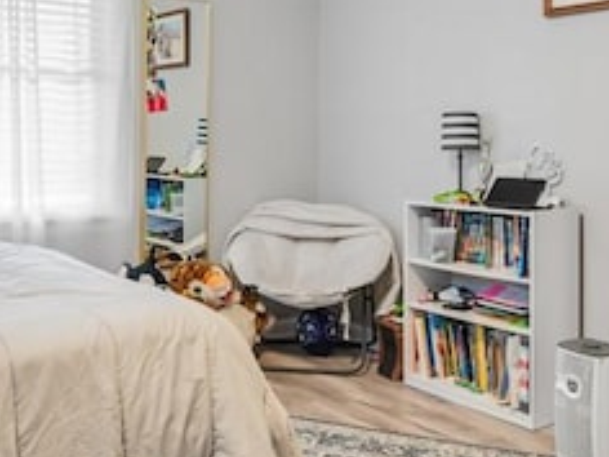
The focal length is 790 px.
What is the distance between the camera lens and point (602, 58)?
316cm

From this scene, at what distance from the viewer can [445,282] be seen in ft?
12.2

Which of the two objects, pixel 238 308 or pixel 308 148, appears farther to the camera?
pixel 308 148

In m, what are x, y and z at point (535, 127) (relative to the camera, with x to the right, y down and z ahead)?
(0.97, -0.44, 3.42)

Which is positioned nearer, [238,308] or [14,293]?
[14,293]

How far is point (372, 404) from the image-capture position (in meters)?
3.37

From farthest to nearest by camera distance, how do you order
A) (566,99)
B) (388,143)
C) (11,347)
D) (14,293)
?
(388,143) → (566,99) → (14,293) → (11,347)

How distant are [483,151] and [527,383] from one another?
1055mm

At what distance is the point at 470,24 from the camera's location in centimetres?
364

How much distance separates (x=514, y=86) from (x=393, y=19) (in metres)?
0.82

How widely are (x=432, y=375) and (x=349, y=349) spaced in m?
0.70

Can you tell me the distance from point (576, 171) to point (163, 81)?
1.91 metres

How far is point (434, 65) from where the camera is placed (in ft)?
12.5

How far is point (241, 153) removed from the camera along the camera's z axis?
163 inches

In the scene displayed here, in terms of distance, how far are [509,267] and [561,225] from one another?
262mm

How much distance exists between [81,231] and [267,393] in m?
1.88

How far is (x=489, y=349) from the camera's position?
3.34 m

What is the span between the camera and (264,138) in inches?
166

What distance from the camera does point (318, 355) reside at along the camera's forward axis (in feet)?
13.3

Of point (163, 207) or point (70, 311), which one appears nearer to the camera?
point (70, 311)

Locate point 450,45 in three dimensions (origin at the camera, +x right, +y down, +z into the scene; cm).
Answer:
(68, -87, 373)

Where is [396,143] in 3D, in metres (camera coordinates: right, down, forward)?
(0.46, -0.44, 4.03)

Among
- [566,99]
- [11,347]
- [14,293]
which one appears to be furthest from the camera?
[566,99]
